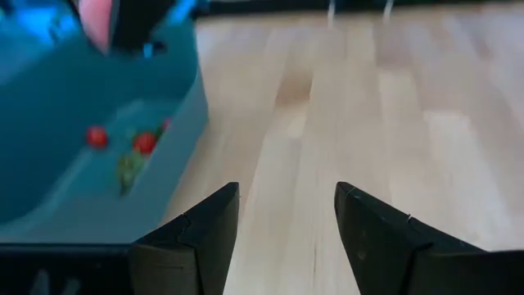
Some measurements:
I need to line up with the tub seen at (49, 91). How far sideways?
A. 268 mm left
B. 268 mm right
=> A
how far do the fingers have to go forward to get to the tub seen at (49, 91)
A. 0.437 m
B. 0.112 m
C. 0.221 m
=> C
